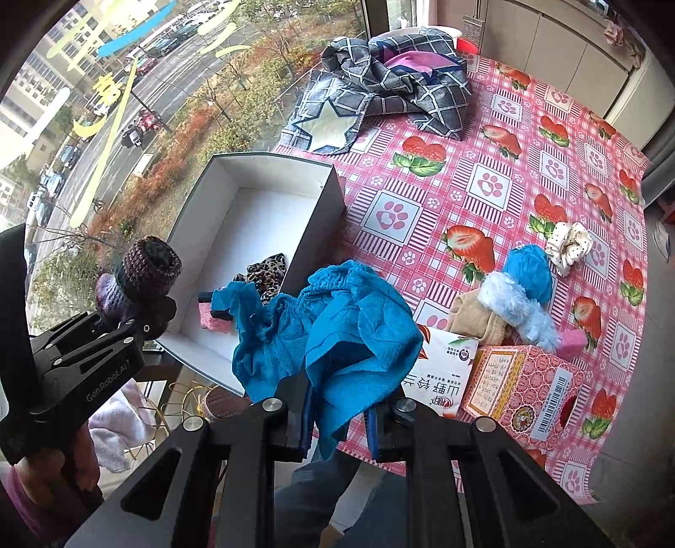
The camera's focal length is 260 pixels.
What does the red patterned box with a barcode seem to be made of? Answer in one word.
Cardboard
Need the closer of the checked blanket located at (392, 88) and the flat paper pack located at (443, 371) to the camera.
the flat paper pack
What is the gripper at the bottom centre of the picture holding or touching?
It is holding a crumpled blue cloth.
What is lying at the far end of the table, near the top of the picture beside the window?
It is a crumpled dark plaid cloth or garment with a star on it.
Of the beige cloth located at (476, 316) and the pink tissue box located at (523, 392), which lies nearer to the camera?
the pink tissue box
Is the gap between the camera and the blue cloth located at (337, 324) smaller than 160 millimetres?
yes
